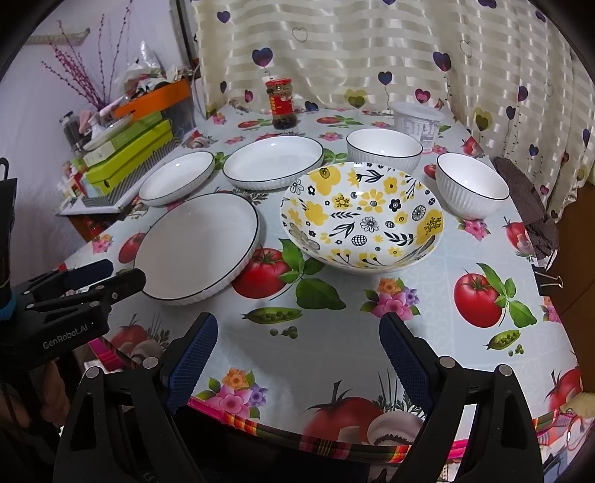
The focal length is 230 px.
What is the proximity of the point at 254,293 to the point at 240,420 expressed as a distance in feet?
0.417

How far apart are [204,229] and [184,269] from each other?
2.65 inches

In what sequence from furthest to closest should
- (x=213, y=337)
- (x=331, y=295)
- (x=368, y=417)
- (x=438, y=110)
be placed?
(x=438, y=110) → (x=331, y=295) → (x=368, y=417) → (x=213, y=337)

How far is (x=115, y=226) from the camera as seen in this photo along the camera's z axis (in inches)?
14.38

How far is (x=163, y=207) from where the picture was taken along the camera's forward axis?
0.372 metres

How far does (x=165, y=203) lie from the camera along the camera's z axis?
35.4cm

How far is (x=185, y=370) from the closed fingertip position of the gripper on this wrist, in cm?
7.3

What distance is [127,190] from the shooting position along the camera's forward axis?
0.471 metres

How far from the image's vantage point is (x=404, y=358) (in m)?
0.080

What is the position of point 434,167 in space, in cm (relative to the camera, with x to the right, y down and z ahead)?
(25.9, -15.9, 35.2)

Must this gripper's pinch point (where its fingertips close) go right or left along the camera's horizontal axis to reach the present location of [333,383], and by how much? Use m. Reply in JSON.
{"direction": "right", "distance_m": 0.028}

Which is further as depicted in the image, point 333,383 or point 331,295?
point 331,295

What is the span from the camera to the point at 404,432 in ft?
0.388

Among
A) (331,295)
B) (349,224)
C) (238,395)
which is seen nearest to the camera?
(238,395)

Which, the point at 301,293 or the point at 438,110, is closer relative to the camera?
the point at 301,293

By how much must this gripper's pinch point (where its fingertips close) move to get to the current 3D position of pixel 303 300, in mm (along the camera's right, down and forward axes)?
(5, 11, 90)

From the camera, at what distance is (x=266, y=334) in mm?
200

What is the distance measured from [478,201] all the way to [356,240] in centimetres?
16.5

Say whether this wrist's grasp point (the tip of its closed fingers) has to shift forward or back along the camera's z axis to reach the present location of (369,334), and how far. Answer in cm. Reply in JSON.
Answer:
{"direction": "forward", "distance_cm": 5.8}

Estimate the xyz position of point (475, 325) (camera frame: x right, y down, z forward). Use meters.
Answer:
(0.178, 0.073, 0.168)

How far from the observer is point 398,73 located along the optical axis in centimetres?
45.2

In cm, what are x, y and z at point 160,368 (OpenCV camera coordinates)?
(-5.0, 4.2, 6.5)

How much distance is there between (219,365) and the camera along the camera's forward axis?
18.2 centimetres

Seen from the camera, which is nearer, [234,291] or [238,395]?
[238,395]

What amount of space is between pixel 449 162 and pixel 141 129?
735mm

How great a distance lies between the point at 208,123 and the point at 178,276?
1.785 ft

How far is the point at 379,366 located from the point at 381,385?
0.017 m
